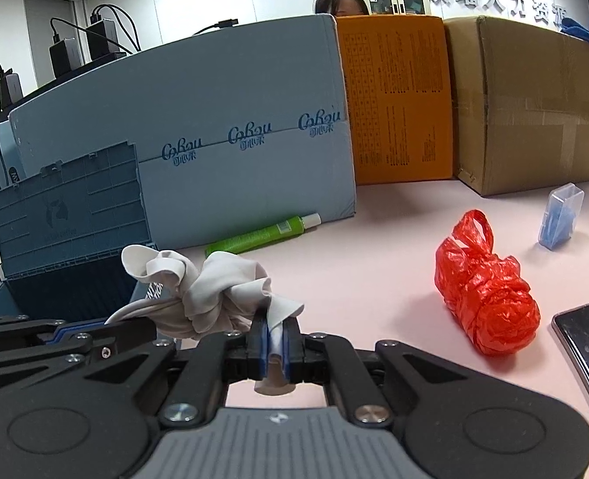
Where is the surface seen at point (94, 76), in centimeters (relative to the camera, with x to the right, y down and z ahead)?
(-25.1, -20.8, 31.8)

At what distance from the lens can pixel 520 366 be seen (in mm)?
205

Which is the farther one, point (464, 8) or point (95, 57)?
point (464, 8)

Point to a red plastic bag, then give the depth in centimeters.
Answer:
(487, 286), 21.8 centimeters

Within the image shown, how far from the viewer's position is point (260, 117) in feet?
1.236

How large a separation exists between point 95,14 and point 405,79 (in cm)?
52.7

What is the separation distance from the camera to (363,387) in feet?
0.217

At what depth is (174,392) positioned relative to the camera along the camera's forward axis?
0.061 m

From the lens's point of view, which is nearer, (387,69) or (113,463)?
(113,463)

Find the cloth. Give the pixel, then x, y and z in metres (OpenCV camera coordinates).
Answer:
[224,291], at (-0.030, 0.022, 0.138)

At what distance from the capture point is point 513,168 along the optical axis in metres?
0.435

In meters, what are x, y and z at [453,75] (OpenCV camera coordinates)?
(0.269, -0.272, 0.450)

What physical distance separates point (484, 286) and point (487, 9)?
508.4 centimetres

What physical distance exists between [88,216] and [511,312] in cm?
37.3

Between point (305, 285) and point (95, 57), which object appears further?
point (95, 57)

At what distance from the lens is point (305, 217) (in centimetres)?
44.2

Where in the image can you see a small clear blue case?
[559,216]

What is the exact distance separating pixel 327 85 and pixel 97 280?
1.126 ft

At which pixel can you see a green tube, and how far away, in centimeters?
(262, 234), 42.8 centimeters

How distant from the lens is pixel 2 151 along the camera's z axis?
0.357 metres

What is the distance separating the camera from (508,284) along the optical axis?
8.33 inches
